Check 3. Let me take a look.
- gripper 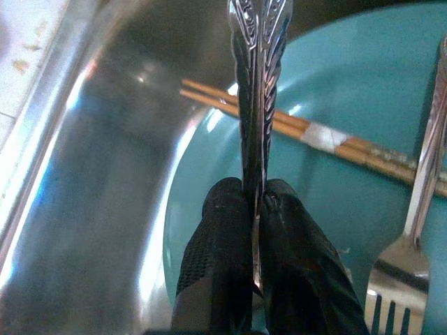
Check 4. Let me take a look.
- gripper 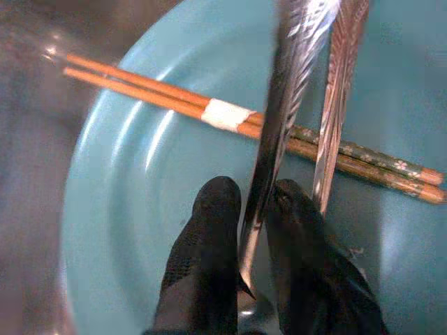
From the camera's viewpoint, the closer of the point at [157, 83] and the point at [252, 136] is the point at [252, 136].
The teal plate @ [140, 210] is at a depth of 16 centimetres.
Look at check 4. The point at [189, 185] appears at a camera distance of 15 centimetres.
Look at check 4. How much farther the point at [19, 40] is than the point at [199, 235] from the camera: 17 centimetres.
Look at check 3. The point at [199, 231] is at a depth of 7 centimetres.
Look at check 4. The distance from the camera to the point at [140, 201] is 16 centimetres.
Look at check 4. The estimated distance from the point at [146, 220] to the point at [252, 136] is 8 centimetres.
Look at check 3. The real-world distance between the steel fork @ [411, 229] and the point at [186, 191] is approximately 14 centimetres.
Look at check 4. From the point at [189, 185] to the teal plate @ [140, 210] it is 3 centimetres.
